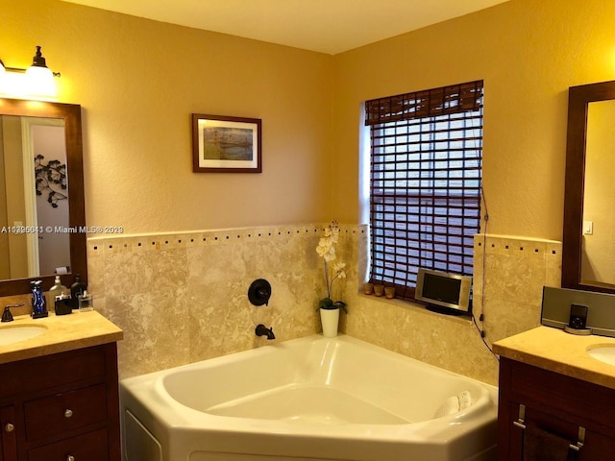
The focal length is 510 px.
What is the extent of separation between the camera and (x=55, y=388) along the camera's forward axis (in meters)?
2.02

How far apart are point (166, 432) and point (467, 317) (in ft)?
5.31

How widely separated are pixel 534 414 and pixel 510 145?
1.26 meters

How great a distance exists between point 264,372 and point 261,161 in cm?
129

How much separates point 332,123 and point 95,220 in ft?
5.49

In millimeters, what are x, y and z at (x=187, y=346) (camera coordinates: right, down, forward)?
(-683, 661, 2908)

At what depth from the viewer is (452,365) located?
2.78 metres

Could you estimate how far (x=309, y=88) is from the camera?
3.35m

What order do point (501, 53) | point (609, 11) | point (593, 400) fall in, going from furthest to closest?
1. point (501, 53)
2. point (609, 11)
3. point (593, 400)

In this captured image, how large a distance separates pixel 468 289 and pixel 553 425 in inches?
38.4

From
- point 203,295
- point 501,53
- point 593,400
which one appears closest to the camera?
point 593,400

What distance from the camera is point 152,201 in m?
2.76

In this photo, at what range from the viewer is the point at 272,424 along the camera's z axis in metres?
2.17

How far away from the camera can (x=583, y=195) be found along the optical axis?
87.1 inches

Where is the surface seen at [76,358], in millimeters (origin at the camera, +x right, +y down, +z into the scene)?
(-933, 518, 2057)

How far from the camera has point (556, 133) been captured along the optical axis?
230cm

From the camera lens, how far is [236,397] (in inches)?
118

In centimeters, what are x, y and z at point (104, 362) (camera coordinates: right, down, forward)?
(-85, 55, 212)

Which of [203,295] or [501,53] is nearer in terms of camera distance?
[501,53]

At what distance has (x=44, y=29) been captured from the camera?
7.87 ft

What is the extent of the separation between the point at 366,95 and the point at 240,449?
2.18 m

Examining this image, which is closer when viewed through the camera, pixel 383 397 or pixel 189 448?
pixel 189 448

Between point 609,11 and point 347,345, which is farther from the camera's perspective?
point 347,345
